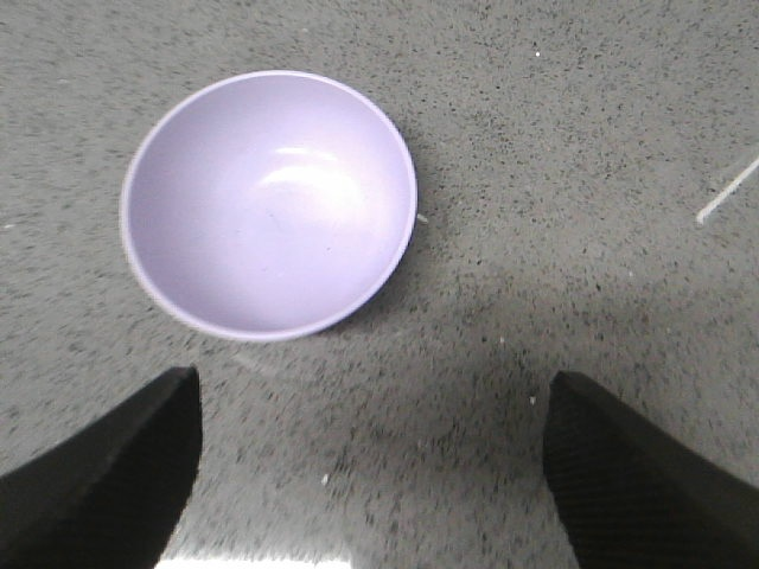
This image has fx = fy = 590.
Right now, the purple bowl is 22.1 cm from the gripper tips.
